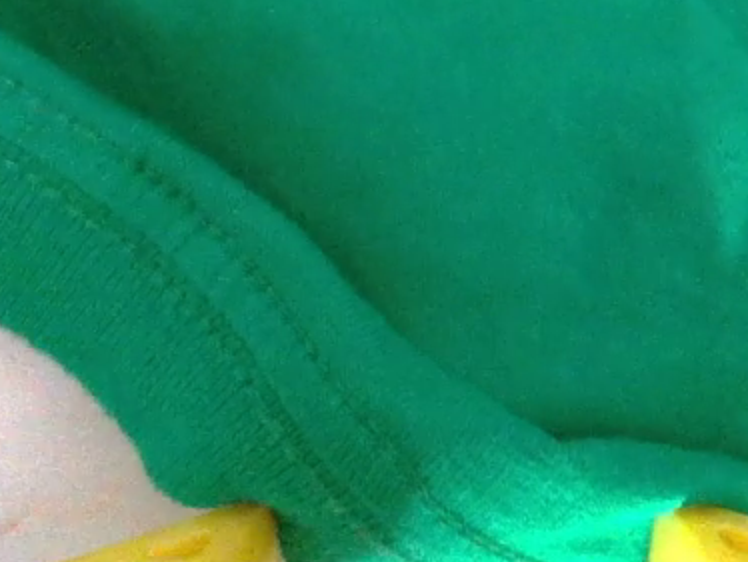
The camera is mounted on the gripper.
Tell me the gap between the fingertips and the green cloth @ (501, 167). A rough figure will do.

About 2 in.

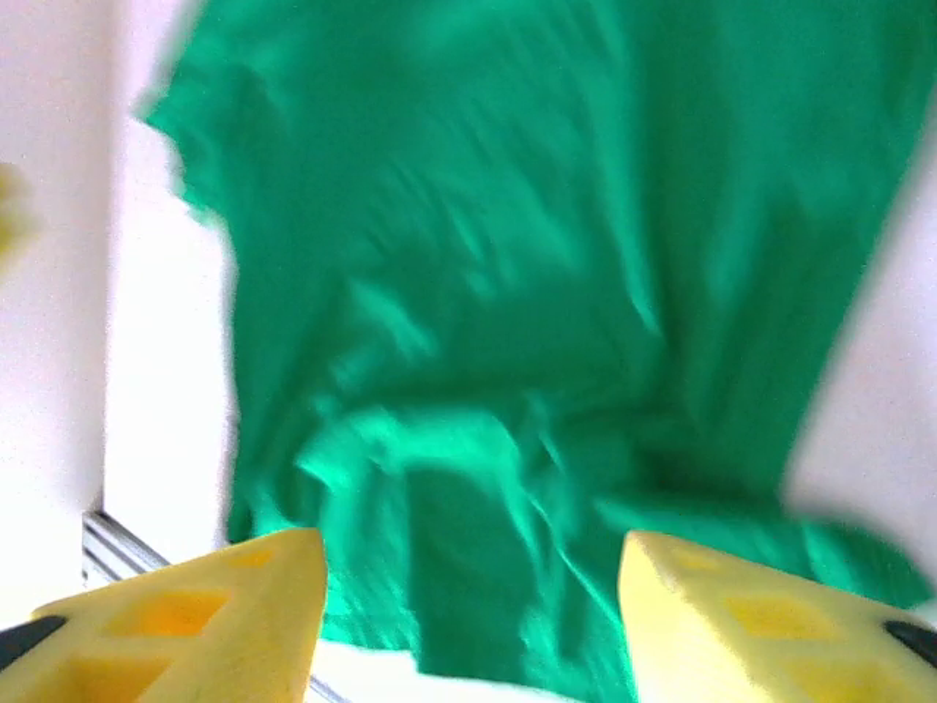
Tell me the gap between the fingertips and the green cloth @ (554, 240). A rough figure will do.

About 8 in.

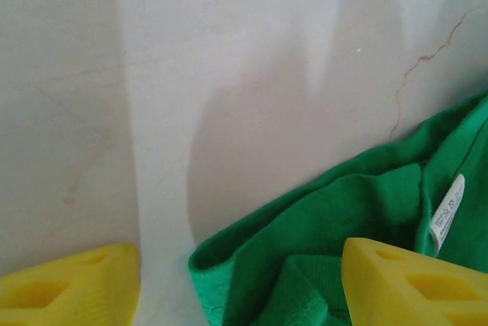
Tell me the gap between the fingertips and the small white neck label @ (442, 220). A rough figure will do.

About 3 in.

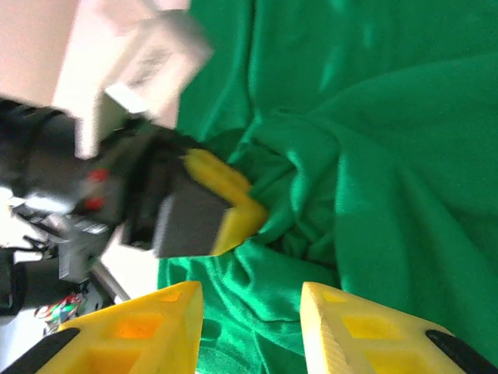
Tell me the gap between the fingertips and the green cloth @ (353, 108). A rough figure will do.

About 5 in.

